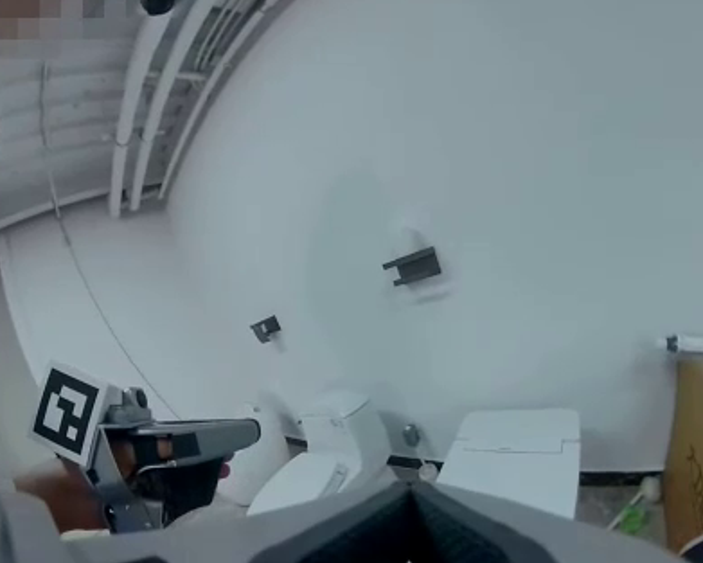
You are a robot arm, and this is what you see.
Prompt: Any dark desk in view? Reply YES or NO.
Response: NO

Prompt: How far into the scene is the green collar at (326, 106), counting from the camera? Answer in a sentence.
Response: This photo doesn't show any green collar.

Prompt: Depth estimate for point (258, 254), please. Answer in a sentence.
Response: The image puts point (258, 254) at a depth of 162.5 centimeters.

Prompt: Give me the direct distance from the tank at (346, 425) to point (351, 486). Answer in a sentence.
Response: distance from the tank at (346, 425) to point (351, 486) is roughly 25.6 centimeters

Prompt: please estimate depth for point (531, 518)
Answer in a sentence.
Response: Point (531, 518) lies at roughly 4.9 centimeters from the camera.

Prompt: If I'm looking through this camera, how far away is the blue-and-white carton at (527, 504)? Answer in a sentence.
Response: The camera can't see the blue-and-white carton from here.

